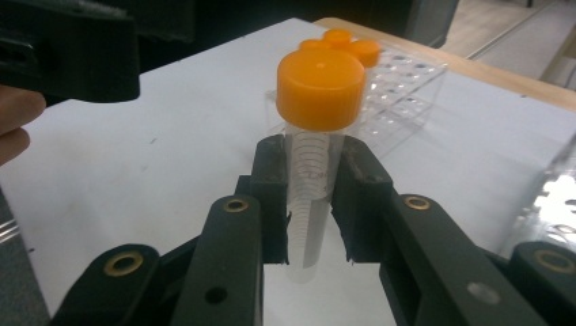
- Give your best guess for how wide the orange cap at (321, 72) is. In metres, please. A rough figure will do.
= 0.02
